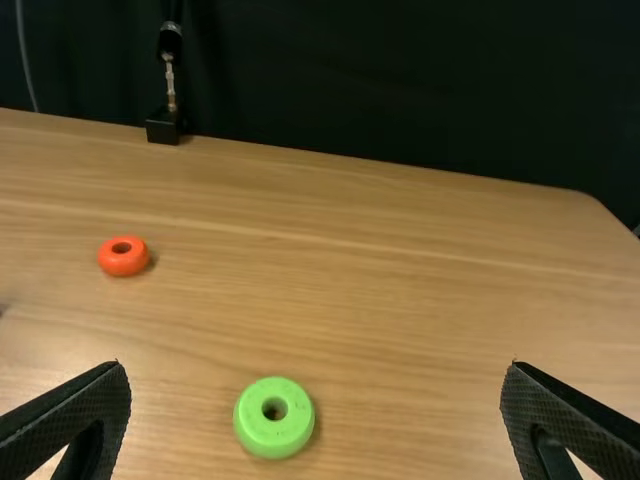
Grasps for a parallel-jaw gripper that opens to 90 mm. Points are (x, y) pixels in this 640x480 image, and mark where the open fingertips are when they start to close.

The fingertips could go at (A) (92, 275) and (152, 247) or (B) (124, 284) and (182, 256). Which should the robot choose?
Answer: A

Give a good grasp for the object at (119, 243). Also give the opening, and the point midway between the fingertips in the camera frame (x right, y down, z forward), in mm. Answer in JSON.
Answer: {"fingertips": [[87, 269], [160, 255]], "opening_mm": 64, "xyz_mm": [-177, 19, 363]}

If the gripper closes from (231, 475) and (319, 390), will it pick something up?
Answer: Yes

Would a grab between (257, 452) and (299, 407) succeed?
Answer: No

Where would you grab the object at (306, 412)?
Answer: [[217, 416], [327, 430]]

